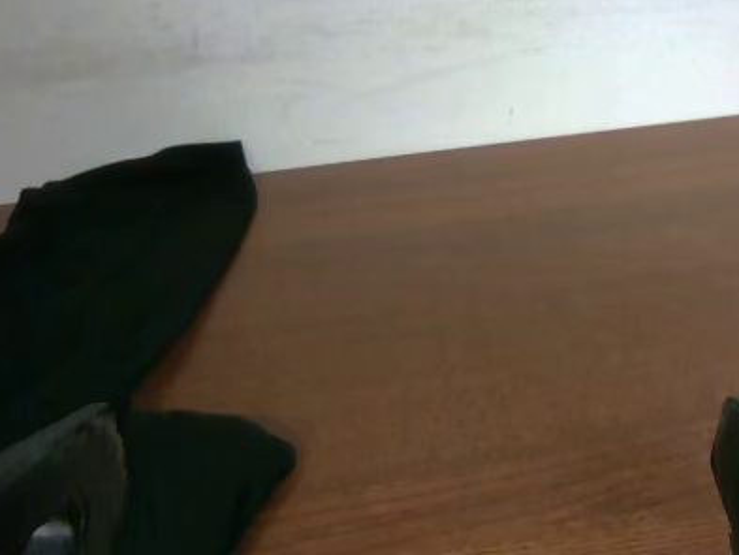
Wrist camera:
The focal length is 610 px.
Question: How far do I need to slide sideways to line up with the black cloth located at (34,339)? Reply in plain English.
Answer: Should be 253 mm to the left.

Question: tcp to the black cloth located at (34,339) along the approach axis, how far
Reply in plain English.
Answer: 248 mm or so.

